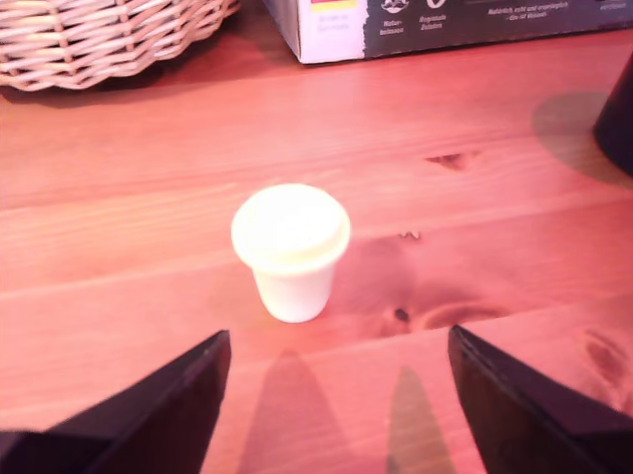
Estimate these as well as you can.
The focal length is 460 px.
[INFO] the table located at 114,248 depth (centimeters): 18.9
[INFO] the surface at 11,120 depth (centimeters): 25.1
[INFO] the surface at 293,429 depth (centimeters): 14.0
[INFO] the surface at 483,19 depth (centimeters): 29.4
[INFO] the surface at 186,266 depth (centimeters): 18.3
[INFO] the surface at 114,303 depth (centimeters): 17.1
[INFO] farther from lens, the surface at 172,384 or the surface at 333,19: surface at 333,19
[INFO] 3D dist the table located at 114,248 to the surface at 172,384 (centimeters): 10.9
